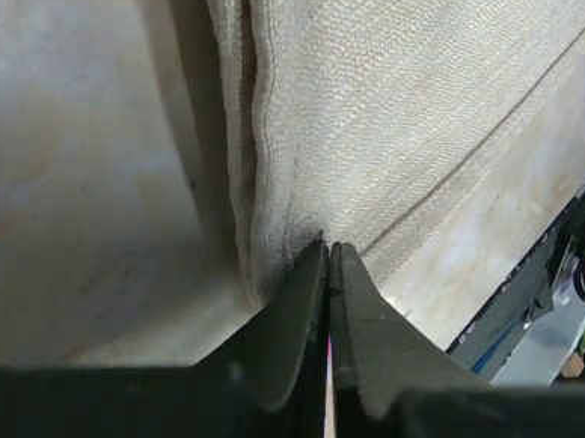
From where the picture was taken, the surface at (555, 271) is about 44.2 cm away.
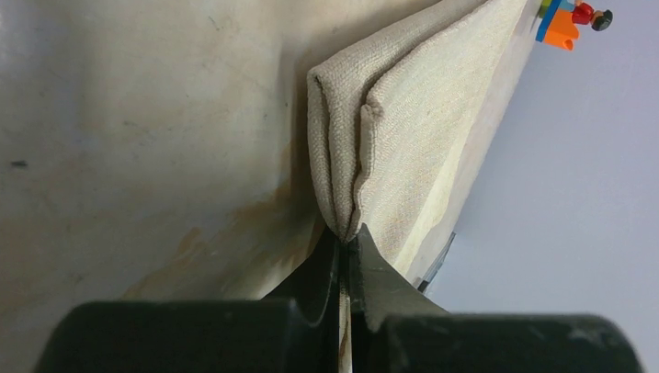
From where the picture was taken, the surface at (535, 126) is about 71.4 cm away.
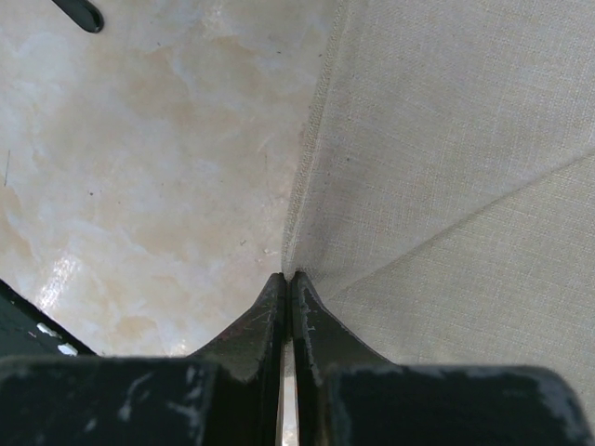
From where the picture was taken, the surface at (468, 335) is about 18.8 cm away.
